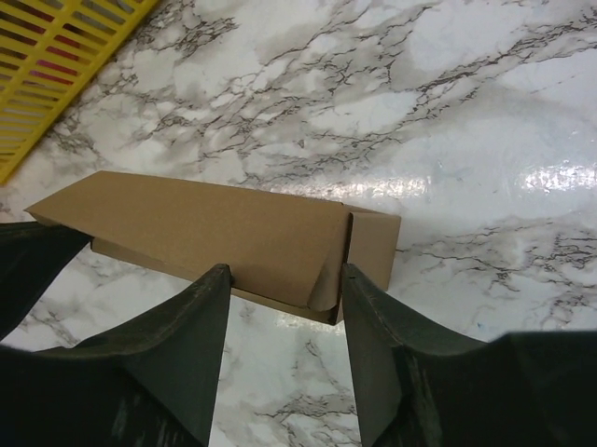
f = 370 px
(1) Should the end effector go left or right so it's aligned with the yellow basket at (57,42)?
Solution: left
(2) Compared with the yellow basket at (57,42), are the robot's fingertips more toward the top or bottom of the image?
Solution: bottom
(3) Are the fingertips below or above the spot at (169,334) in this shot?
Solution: above
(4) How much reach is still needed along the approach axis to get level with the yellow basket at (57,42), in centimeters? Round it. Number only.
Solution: 25
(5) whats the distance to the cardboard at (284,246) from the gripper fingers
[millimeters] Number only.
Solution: 12
